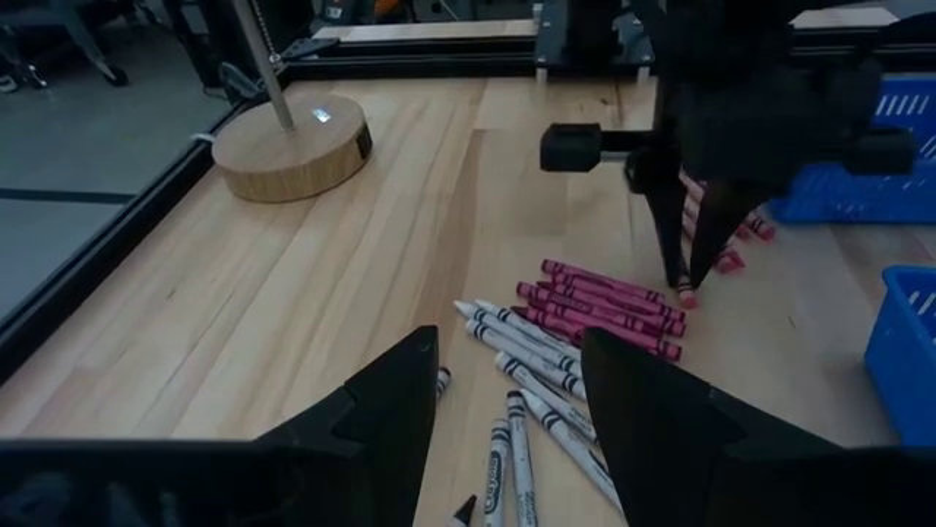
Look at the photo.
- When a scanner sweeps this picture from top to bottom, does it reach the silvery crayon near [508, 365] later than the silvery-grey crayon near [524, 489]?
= no
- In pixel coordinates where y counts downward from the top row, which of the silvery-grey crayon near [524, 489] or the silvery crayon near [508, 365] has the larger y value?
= the silvery-grey crayon
